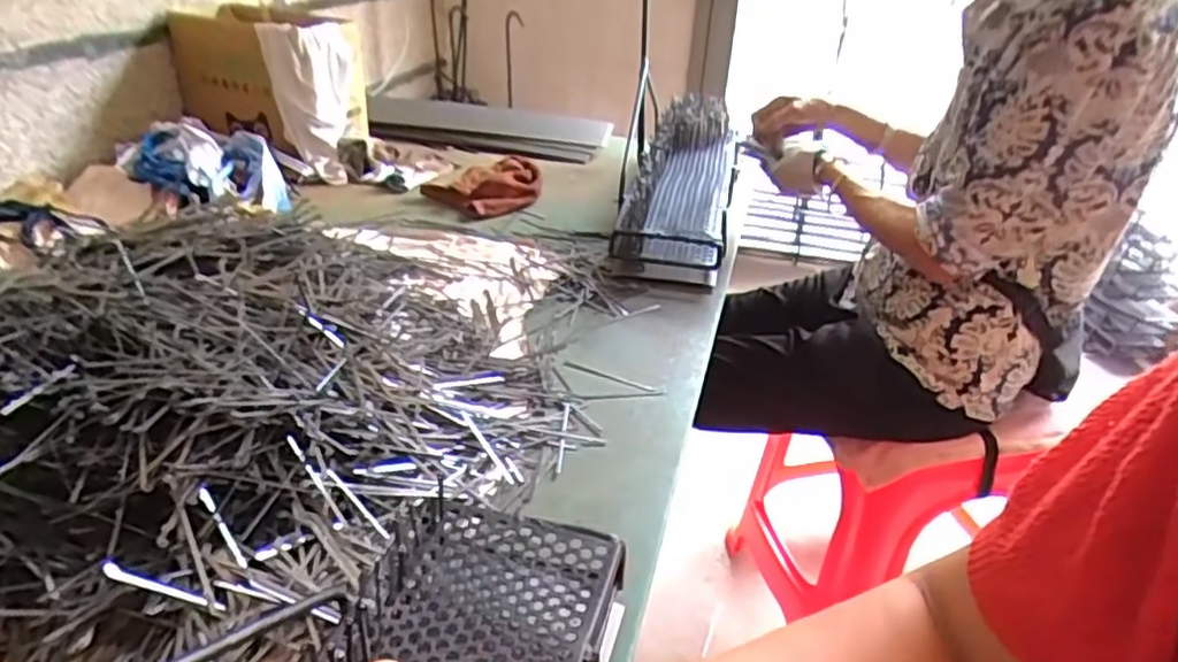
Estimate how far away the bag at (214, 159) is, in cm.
119.9
